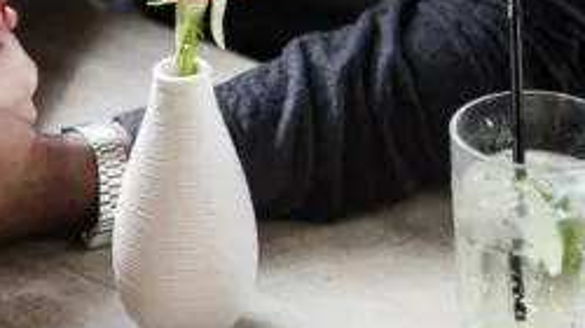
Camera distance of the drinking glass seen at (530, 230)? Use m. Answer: About 1.104m.
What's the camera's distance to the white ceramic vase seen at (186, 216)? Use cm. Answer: About 111.1cm.
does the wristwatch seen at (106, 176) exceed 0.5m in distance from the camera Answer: Yes.
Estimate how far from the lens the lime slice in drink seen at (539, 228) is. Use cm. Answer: About 110.3cm.
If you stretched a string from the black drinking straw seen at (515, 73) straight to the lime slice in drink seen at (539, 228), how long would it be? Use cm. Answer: About 6.9cm.
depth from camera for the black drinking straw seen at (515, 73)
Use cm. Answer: About 110.7cm.
